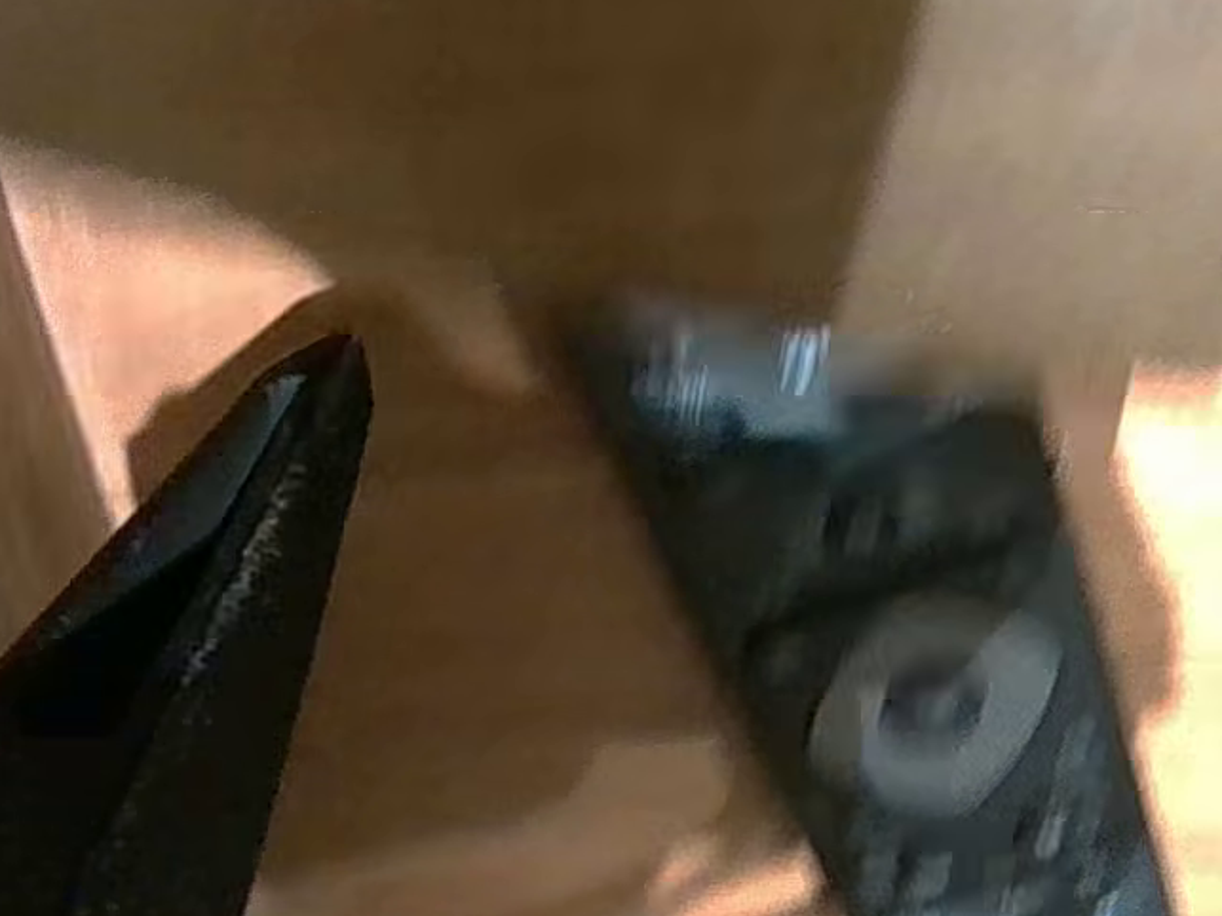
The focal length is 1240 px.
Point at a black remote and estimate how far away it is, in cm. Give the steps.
Position in the image: (848, 502)
Endpoints: (749, 732), (1078, 575)
Apparent size = sqrt((1078 - 749)^2 + (732 - 575)^2) = 365 px
Real size ≈ 4.6 cm
Distance = focal length * real size / apparent size = 1240 * 4.6 / 365 = 15.6 cm
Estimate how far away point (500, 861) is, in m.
0.187
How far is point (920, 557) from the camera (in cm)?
15.0
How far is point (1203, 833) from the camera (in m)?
0.197
